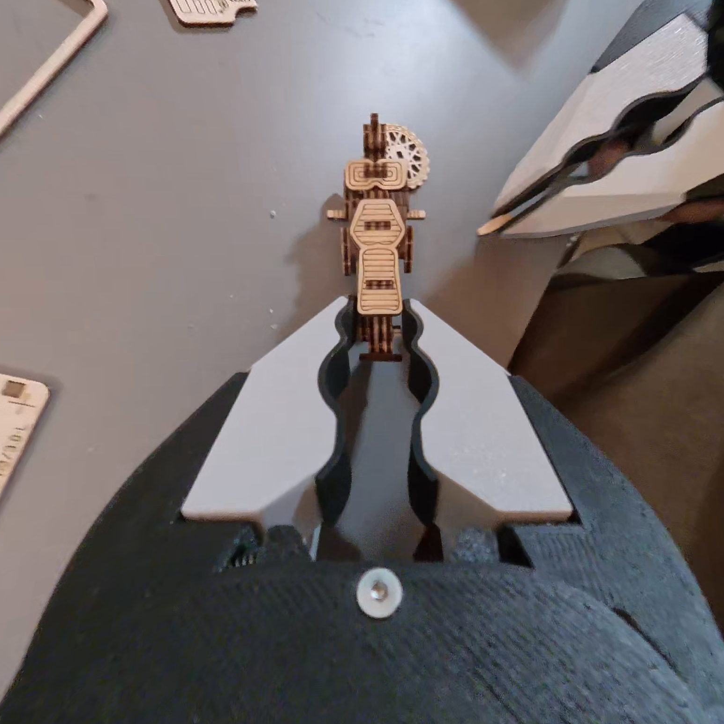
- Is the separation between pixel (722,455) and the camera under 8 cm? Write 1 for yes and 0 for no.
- 0
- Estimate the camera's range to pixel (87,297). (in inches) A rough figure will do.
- about 5 in
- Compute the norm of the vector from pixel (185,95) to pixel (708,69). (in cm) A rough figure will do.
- about 21 cm
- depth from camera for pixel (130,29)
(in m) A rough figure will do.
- about 0.14 m
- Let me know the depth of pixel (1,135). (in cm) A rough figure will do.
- about 12 cm
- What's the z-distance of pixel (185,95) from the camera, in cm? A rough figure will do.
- about 14 cm
